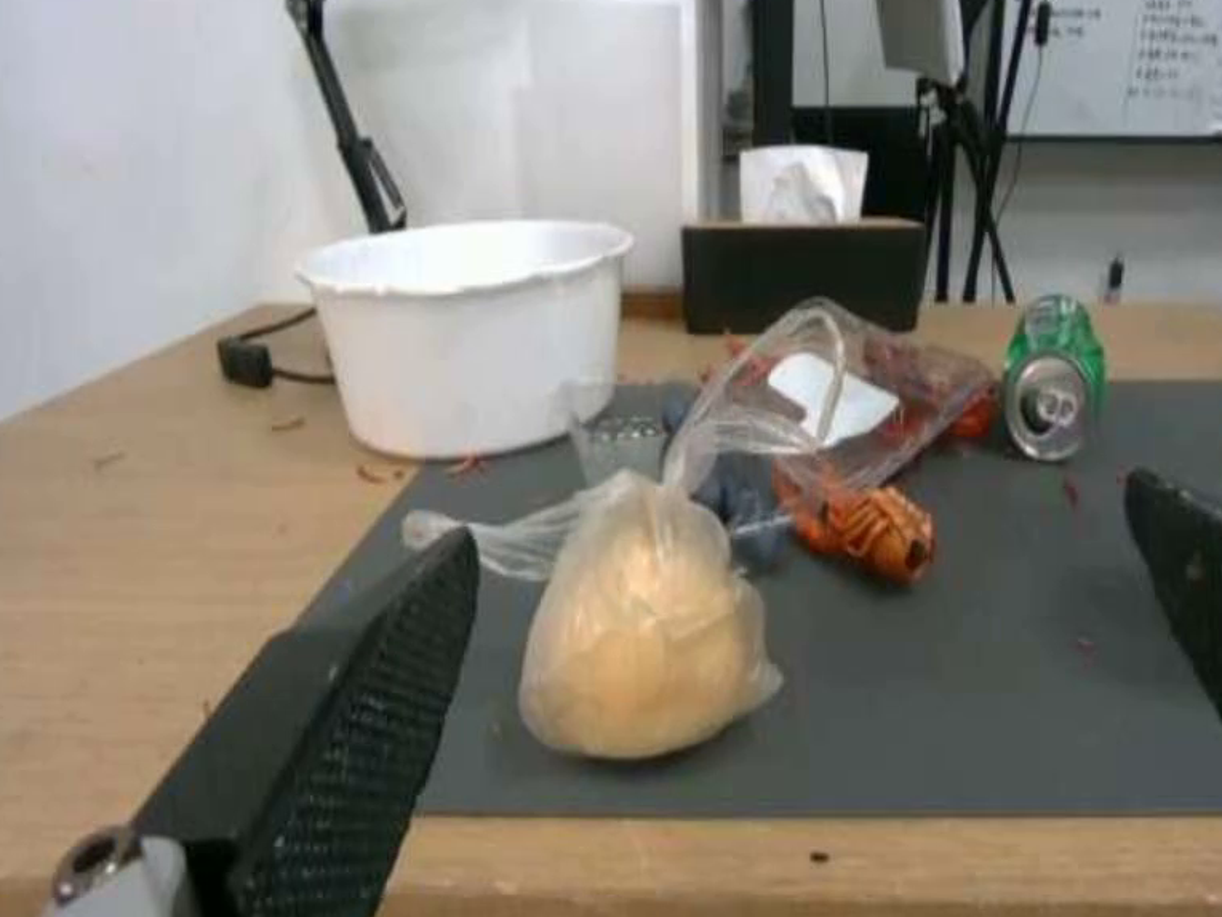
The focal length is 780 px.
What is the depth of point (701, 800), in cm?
26.9
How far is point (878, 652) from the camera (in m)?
0.337
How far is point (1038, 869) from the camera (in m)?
0.243
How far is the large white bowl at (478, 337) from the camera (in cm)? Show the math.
Physical size: about 18.6 cm
Opposite edges: (329, 354), (618, 322)
Apparent size = sqrt((618 - 329)^2 + (354 - 322)^2) = 291 px
Depth = focal length * physical size / apparent size = 780 * 18.6 / 291 = 49.9 cm
